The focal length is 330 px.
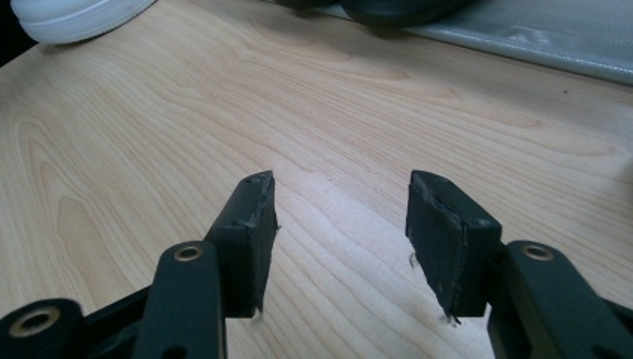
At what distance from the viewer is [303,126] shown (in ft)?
0.72

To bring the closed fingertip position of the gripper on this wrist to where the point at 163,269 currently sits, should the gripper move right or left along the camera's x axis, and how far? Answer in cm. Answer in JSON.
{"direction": "left", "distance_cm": 3.9}

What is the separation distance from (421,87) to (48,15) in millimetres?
416

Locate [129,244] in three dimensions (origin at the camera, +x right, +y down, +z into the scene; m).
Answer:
(-0.116, 0.041, 0.201)

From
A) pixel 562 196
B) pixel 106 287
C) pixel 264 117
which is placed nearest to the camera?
pixel 562 196

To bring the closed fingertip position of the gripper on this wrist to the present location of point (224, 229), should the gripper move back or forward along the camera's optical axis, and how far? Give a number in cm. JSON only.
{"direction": "back", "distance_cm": 4.1}

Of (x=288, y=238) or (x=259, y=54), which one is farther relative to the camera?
(x=259, y=54)

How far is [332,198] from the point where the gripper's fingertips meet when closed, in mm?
70

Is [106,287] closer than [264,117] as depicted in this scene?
Yes

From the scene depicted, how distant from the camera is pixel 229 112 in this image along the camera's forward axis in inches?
9.74

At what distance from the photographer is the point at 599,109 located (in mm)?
170

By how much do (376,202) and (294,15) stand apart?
216 millimetres

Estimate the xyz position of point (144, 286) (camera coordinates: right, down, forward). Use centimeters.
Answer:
(-9.7, 6.0, 18.2)

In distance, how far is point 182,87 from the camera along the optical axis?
0.28 m

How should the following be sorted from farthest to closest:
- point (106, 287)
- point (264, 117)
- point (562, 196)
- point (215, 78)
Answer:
point (215, 78)
point (264, 117)
point (106, 287)
point (562, 196)

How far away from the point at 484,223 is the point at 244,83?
0.763 feet

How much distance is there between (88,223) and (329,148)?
17.2cm

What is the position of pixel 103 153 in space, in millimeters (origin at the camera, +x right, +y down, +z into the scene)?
(-171, -21, 260)

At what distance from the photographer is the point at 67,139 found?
0.932 feet

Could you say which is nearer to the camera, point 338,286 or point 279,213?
point 338,286

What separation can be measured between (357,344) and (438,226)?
0.270 ft

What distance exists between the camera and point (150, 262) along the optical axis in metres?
0.19

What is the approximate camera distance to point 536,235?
5.66 inches

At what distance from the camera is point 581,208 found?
0.14m

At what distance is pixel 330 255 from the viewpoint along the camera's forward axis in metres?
0.16

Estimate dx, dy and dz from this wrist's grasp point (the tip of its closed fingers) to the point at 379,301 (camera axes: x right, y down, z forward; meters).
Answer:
(0.020, 0.048, 0.033)
